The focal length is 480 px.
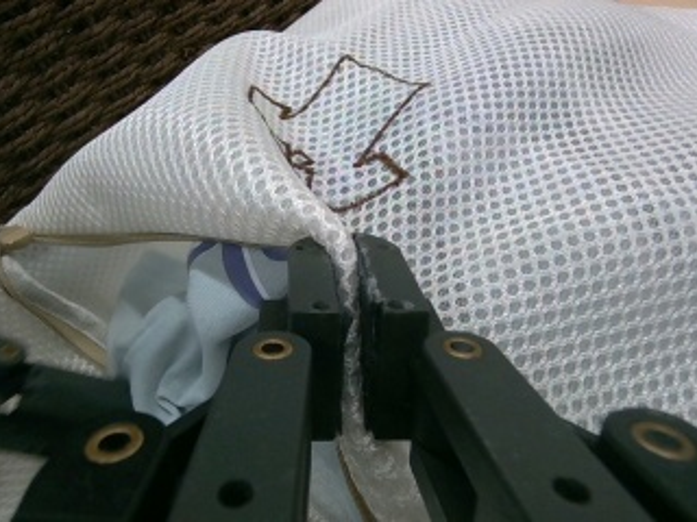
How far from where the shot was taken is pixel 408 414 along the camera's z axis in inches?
3.19

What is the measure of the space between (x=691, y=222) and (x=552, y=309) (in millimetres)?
37

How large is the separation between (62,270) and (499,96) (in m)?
0.151

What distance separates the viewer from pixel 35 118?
0.683 feet

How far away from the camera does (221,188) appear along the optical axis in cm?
10.9

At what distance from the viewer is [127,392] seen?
12.5 centimetres

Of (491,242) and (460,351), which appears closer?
(460,351)

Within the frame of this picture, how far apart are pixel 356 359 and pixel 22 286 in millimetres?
134

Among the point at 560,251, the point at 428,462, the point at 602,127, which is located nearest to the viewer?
the point at 428,462

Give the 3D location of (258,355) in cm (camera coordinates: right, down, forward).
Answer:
(-1.3, 1.4, 6.8)

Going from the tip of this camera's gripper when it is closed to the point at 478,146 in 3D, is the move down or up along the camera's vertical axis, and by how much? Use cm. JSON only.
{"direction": "up", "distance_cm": 3.6}

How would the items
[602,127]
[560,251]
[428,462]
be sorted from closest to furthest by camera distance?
[428,462] → [560,251] → [602,127]

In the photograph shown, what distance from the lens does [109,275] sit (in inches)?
6.10

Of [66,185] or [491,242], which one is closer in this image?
[491,242]

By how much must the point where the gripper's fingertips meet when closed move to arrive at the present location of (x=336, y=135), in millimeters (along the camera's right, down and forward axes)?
(-4, -43, 25)

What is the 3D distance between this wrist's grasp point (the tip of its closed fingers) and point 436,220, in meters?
0.028

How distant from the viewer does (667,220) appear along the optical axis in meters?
0.110

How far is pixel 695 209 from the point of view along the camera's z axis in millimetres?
110

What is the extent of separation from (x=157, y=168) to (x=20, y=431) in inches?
3.11

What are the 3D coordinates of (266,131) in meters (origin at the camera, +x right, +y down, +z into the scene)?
(-0.022, -0.035, 0.127)

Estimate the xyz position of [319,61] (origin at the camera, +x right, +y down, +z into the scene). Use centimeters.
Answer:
(-1.0, -6.6, 15.6)

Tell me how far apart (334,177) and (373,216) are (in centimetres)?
1.8

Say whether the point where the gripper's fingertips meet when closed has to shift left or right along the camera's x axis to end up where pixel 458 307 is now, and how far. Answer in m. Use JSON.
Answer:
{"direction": "right", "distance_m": 0.024}

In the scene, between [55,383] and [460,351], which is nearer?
[460,351]

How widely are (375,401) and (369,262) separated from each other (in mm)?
26

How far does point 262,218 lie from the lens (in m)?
0.105

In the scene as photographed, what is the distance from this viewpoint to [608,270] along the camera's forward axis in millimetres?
106
